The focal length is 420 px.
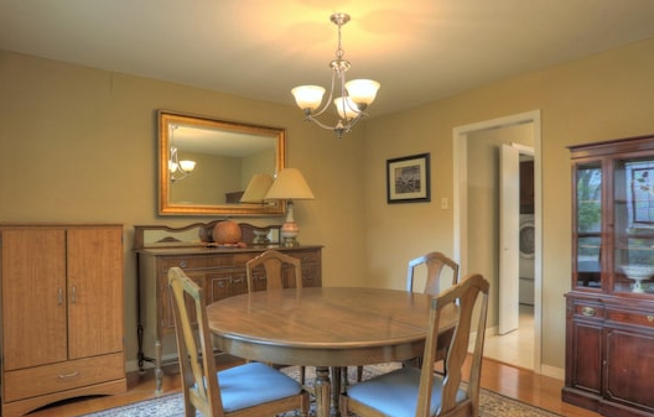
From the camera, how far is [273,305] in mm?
2255

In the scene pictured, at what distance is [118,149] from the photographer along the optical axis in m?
3.30

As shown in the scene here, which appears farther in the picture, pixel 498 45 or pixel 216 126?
pixel 216 126

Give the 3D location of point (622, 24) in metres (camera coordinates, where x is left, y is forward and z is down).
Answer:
(-1.73, 2.51, -1.08)

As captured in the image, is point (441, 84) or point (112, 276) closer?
point (112, 276)

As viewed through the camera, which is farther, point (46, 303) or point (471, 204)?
point (471, 204)

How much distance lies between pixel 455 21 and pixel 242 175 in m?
2.22

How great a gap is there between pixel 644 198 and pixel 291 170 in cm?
254

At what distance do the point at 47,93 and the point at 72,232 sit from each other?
1058mm

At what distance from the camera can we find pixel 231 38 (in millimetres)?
2681

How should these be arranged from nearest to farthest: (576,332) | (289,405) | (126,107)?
(289,405), (576,332), (126,107)

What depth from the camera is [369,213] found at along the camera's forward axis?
475cm

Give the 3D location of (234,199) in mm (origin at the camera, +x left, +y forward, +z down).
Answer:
(831, 3843, -76)

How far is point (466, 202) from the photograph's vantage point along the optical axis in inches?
155

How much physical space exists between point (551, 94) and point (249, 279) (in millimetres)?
2606

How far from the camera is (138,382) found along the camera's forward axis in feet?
10.00

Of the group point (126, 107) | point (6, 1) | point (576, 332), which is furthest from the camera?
point (126, 107)

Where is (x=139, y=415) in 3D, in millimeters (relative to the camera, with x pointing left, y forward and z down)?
(1126, 2519, 1242)

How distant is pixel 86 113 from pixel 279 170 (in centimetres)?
163

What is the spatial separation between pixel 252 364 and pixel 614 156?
244 cm

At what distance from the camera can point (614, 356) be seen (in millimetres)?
2473

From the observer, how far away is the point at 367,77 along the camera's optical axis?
3389 mm

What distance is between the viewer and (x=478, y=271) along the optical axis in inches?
163
